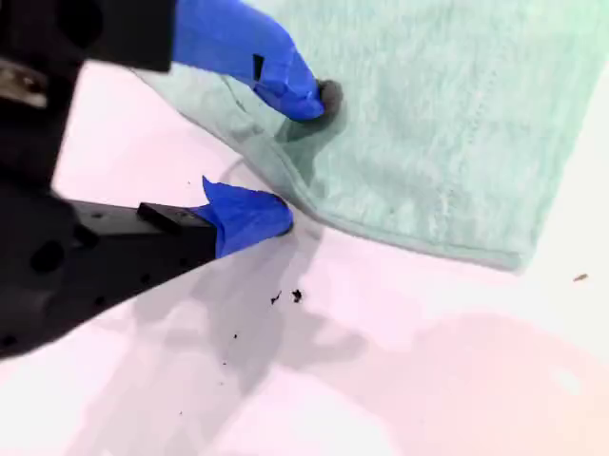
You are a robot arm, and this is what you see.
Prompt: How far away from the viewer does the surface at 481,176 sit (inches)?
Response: approximately 4.5 inches

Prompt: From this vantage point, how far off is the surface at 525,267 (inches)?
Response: approximately 4.3 inches

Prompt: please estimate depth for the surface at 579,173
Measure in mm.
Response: approximately 109 millimetres

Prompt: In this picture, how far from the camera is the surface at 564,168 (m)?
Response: approximately 0.110 metres

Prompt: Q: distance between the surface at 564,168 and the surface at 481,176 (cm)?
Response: approximately 2.0 centimetres

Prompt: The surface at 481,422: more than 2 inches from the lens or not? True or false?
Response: true

